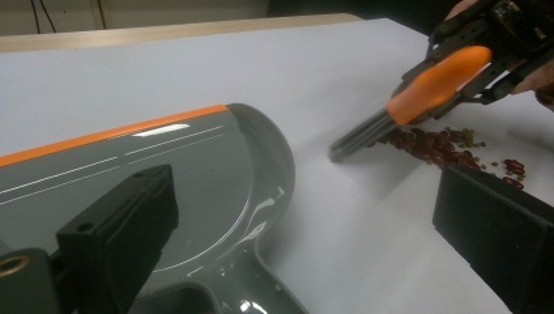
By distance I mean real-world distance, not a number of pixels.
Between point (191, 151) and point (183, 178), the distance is three centimetres.
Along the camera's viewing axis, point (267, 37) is forty-two centimetres out.
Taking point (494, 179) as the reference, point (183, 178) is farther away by eleven centimetres.
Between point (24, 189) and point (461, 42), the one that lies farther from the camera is point (461, 42).
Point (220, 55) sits thirty-four centimetres from the camera.
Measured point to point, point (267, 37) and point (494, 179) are thirty-nine centimetres apart.
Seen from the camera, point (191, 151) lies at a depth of twenty-one centimetres.
